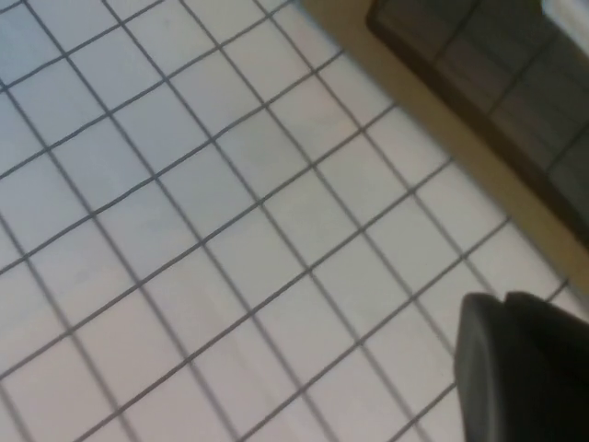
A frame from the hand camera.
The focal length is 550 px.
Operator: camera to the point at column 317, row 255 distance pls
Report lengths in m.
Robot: 0.326 metres.
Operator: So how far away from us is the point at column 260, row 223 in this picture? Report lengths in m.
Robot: 0.329 metres.
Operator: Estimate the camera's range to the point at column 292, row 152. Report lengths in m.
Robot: 0.345 metres.
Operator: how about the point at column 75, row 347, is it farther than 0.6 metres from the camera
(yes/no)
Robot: No.
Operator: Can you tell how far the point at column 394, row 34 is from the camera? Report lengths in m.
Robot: 0.328 metres.
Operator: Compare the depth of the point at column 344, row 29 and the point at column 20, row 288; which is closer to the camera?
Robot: The point at column 20, row 288.
